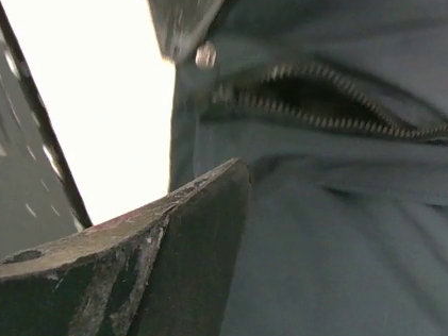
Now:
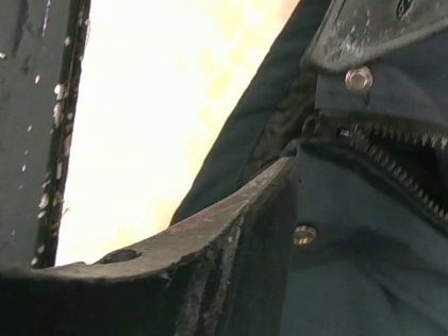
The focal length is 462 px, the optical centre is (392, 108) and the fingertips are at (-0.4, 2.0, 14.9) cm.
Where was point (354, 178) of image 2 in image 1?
[251, 124]
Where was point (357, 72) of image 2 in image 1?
[203, 52]
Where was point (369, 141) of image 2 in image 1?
[234, 95]
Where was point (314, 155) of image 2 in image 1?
[212, 122]
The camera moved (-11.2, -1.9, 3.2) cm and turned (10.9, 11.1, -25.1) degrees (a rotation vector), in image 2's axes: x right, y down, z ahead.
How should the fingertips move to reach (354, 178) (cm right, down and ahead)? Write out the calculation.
Same point in image 1: (251, 124)
Lens distortion: small
With the camera's turn undone = (251, 124) rotated by (-10.9, -11.1, 25.1) degrees = (133, 127)
Shift in x = 133 − 354 = -221 px
Pixels from centre = 133 − 392 = -259 px
Depth = (focal length × move right − pixels from centre × move ahead) ÷ shift = (462 × (-11.2) − (-259) × 3.2) ÷ (-221) = (-5174.4 − (-828.8)) ÷ (-221) = -4345.6 ÷ (-221) = 19.7 cm
Right of the camera = (x − centre x) × depth ÷ focal length = (354 − 392) × 19.7 ÷ 462 = -1.6 cm
Down from the camera = (y − centre y) × depth ÷ focal length = (178 − 108) × 19.7 ÷ 462 = 3.0 cm
From the fingertips = (right, down, depth) − fingertips = (-1.6, 3.0, 19.7) − (-0.4, 2.0, 14.9) = (-1.2, 1.0, 4.8) cm
Would closing now pinch that exact spot? no
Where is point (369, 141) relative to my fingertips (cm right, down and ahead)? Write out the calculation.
Same point in image 1: (234, 95)
Lens distortion: small
With the camera's turn undone = (234, 95) rotated by (-10.9, -11.1, 25.1) degrees = (132, 91)
Shift in x = 132 − 369 = -237 px
Pixels from centre = 132 − 392 = -260 px
Depth = (focal length × move right − pixels from centre × move ahead) ÷ shift = (462 × (-11.2) − (-260) × 3.2) ÷ (-237) = (-5174.4 − (-832)) ÷ (-237) = -4342.4 ÷ (-237) = 18.3 cm
Right of the camera = (x − centre x) × depth ÷ focal length = (369 − 392) × 18.3 ÷ 462 = -0.9 cm
Down from the camera = (y − centre y) × depth ÷ focal length = (141 − 108) × 18.3 ÷ 462 = 1.3 cm
From the fingertips = (right, down, depth) − fingertips = (-0.9, 1.3, 18.3) − (-0.4, 2.0, 14.9) = (-0.5, -0.7, 3.4) cm
Would closing now pinch that exact spot? no
